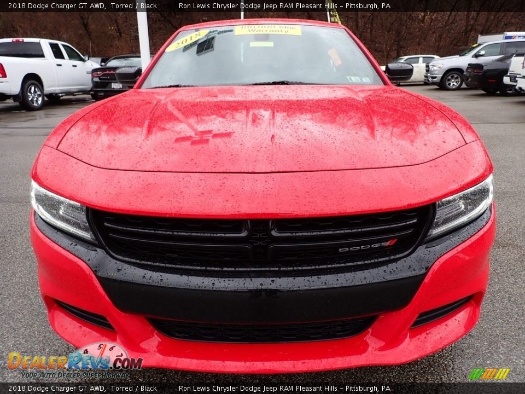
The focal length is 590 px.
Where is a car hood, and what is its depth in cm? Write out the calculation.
Location: (260, 129)
Endpoints: (63, 137), (454, 126)
Size in pixels = √((454 - 63)² + (137 - 126)²) = 391 px
True size ≈ 167.0 cm
Distance from the camera = focal length × true size / size in pixels = 590 × 167.0 / 391 = 252.0 cm
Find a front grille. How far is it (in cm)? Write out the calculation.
Location: (262, 241)
Endpoints: (103, 241), (420, 238)
Size in pixels = √((420 - 103)² + (241 - 238)²) = 317 px
True size ≈ 117.7 cm
Distance from the camera = focal length × true size / size in pixels = 590 × 117.7 / 317 = 219.1 cm
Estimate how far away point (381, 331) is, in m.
2.29
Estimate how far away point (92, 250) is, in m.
2.26
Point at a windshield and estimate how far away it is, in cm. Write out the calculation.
Location: (261, 57)
Endpoints: (159, 58), (365, 57)
Size in pixels = √((365 - 159)² + (58 - 57)²) = 206 px
True size ≈ 128.5 cm
Distance from the camera = focal length × true size / size in pixels = 590 × 128.5 / 206 = 368.0 cm
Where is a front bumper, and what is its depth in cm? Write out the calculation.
Location: (362, 348)
Endpoints: (47, 305), (480, 302)
Size in pixels = √((480 - 47)² + (305 - 302)²) = 433 px
True size ≈ 166.8 cm
Distance from the camera = focal length × true size / size in pixels = 590 × 166.8 / 433 = 227.3 cm
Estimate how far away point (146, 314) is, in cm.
223.3
